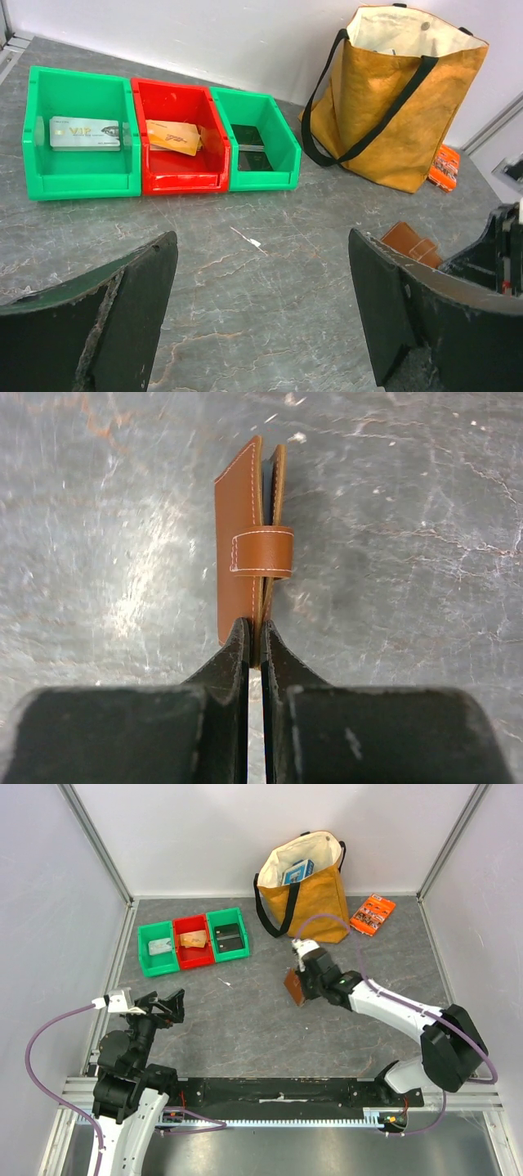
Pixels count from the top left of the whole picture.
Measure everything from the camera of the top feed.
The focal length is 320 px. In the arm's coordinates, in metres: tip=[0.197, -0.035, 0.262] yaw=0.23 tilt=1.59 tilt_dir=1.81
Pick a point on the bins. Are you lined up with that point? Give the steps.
Bins: pixel (184, 176)
Spot straight below the gripper: (175, 370)
Gap right in the picture ≈ -0.037 m (measured in the arm's xy plane; from this camera angle, the point appears right of the landing spot)
Gap up in the picture ≈ 0.233 m
Picture right, in the arm's axes = (cos(yaw), sin(yaw)) = (cos(0.23), sin(0.23)) = (0.974, 0.228)
Picture up, in the arm's axes = (-sin(yaw), cos(yaw)) = (-0.228, 0.974)
Move = gap right × picture right + gap up × picture up = -0.037 × (0.974, 0.228) + 0.233 × (-0.228, 0.974) = (-0.089, 0.219) m
New position = tip + move = (0.197, -0.035) + (-0.089, 0.219) = (0.108, 0.184) m
Length of the move = √((-0.089)² + 0.219²) = 0.236 m
Lined up (within 0.02 m)? 0.236 ≥ 0.02, so no
